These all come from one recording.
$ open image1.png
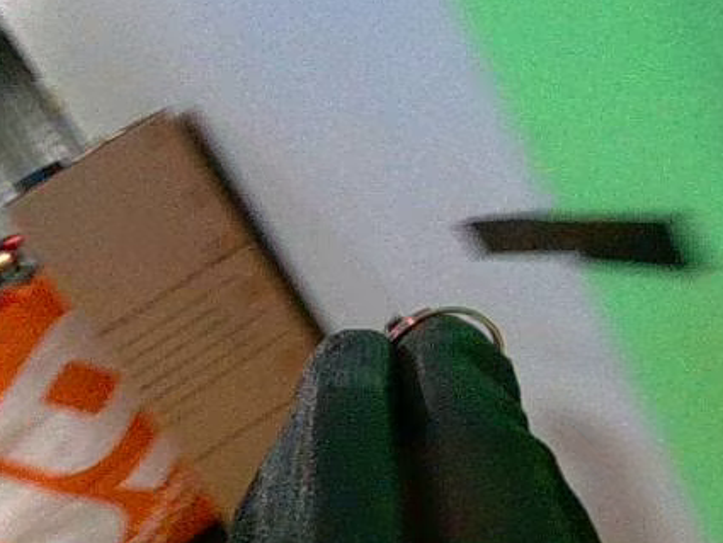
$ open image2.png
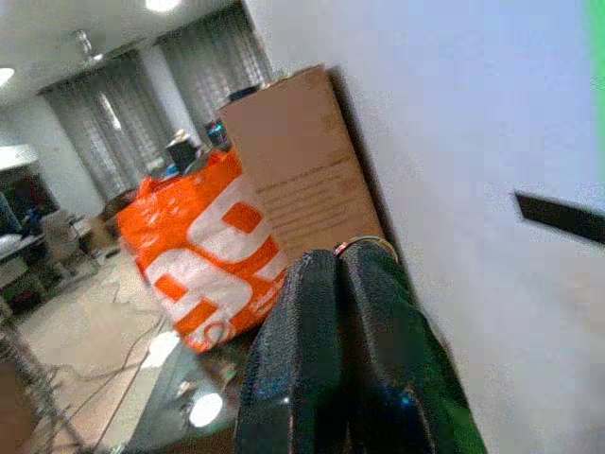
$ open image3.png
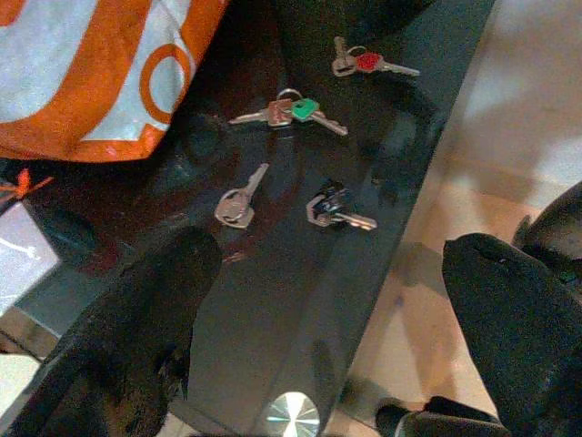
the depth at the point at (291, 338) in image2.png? I'd estimate 6.2 cm.
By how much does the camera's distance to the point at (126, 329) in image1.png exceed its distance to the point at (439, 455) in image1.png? I'd say 52.0 cm.
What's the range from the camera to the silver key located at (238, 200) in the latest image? Maybe 23.7 cm.
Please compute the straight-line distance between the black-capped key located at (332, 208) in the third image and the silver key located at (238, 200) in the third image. Somewhere around 6.1 cm.
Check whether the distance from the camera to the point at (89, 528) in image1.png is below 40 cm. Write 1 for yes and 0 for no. 0
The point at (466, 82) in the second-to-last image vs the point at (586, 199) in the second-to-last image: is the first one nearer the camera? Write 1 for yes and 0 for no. 0
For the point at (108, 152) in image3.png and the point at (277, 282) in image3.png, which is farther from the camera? The point at (108, 152) in image3.png is deeper.
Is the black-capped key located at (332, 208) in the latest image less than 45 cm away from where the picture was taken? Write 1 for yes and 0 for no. 1
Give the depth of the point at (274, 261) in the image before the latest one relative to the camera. Roughly 68.6 cm.
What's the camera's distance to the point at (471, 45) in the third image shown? Its depth is about 25.6 cm.
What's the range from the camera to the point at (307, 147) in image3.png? I'd estimate 24.5 cm.
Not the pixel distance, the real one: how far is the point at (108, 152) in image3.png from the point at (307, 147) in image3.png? Looks like 14.1 cm.
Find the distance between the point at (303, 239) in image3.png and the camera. Estimated at 21.9 cm.
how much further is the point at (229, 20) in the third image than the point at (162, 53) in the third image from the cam My estimate is 5.8 cm.
